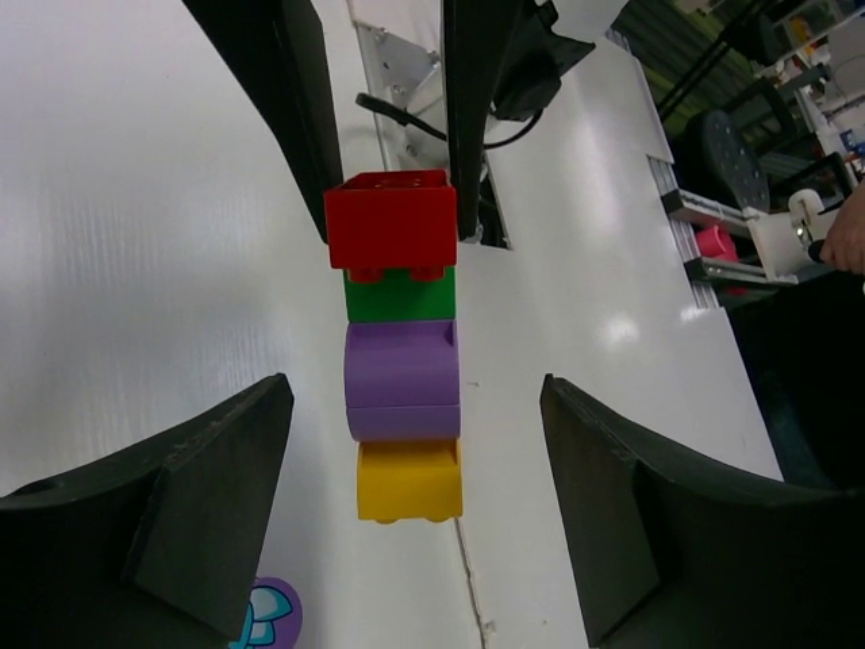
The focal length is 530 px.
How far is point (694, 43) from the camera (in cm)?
412.8
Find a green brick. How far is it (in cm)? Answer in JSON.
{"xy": [398, 298], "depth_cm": 15.1}
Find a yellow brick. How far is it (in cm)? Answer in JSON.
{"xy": [407, 479], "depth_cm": 15.9}
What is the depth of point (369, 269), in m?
0.136
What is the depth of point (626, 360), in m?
0.565
